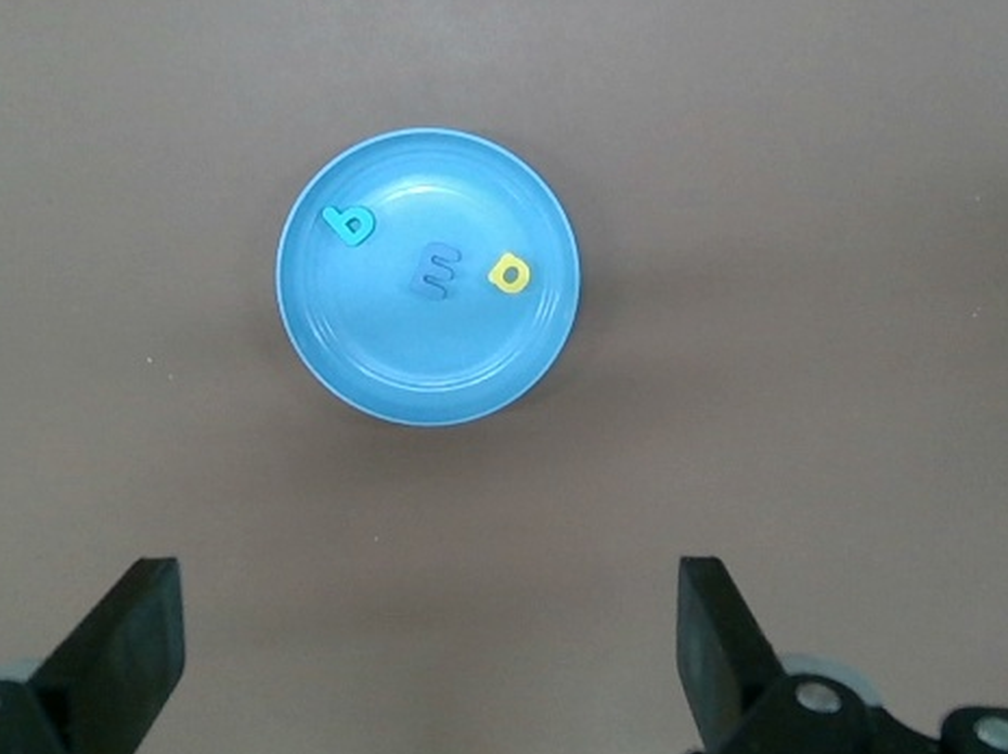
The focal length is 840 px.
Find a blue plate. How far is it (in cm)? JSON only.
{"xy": [428, 261], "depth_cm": 56.3}
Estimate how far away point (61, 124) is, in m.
0.552
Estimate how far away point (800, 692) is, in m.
0.105
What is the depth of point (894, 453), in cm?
60.3
